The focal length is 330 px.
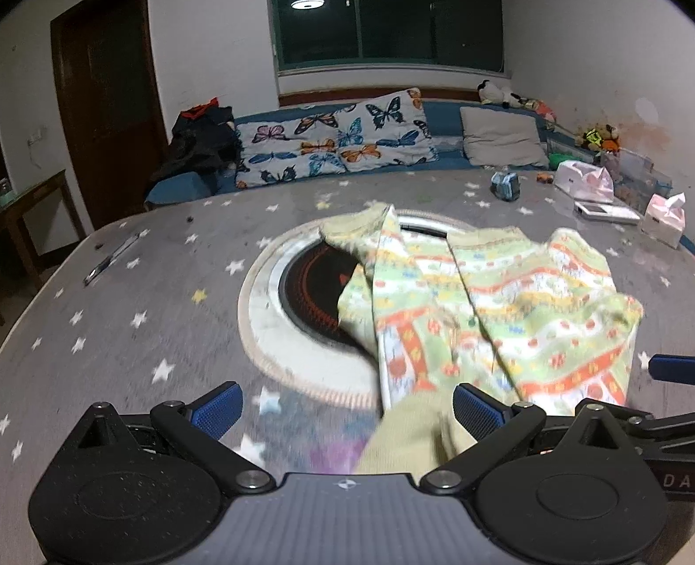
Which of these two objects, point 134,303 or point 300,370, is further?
point 134,303

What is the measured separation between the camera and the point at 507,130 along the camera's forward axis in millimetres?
1867

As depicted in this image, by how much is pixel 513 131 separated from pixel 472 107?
32.5 cm

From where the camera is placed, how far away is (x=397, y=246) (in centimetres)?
32.8

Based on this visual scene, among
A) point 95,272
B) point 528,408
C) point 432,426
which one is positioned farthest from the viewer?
point 95,272

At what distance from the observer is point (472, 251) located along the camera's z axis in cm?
36.6

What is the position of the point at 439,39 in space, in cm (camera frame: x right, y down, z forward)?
(82.0, -221.7, 228.2)

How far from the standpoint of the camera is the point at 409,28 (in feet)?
7.272

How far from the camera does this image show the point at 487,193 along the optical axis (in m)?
0.532

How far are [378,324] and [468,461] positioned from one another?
178 millimetres

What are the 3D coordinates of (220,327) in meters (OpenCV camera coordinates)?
(-0.121, 0.041, 0.293)

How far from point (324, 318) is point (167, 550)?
268 millimetres

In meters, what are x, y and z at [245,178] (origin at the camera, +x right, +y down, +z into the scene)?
(-0.567, -0.586, 1.707)

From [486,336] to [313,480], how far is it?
0.764 feet

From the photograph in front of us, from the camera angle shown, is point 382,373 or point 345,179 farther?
point 345,179

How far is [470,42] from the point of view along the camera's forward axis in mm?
2297

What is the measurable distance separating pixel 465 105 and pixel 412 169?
74.8cm

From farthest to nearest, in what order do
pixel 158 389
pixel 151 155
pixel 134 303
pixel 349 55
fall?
pixel 349 55 > pixel 151 155 > pixel 134 303 > pixel 158 389

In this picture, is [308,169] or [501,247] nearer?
[501,247]

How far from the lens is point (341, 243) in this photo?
0.384m

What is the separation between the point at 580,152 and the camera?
162.8 centimetres

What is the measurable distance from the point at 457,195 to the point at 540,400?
0.418 m

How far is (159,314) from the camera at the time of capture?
31.5 cm
